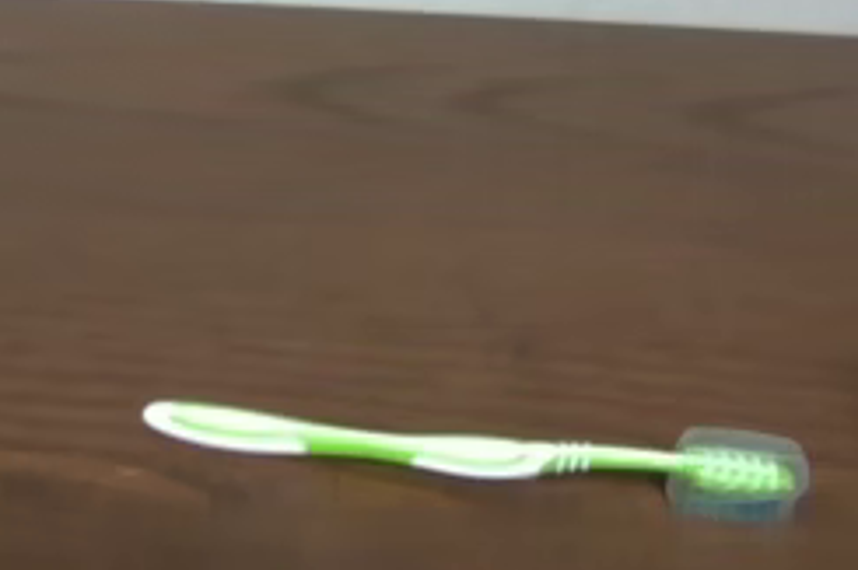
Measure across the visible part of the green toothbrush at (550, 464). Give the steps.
True span ≈ 17.5 cm
Opposite edges: (203, 446), (808, 478)
Apparent span = √((808 − 203)² + (478 − 446)²) = 606 px
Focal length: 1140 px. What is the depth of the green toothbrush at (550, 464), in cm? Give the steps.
Depth = focal length × true span ÷ apparent span = 1140 × 17.5 ÷ 606 = 32.9 cm
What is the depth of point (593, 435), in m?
0.354
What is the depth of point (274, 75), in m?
0.545
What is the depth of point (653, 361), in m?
0.385
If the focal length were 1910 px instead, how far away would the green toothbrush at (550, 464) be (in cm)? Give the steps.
Depth = focal length × true span ÷ apparent span = 1910 × 17.5 ÷ 606 = 55.2 cm
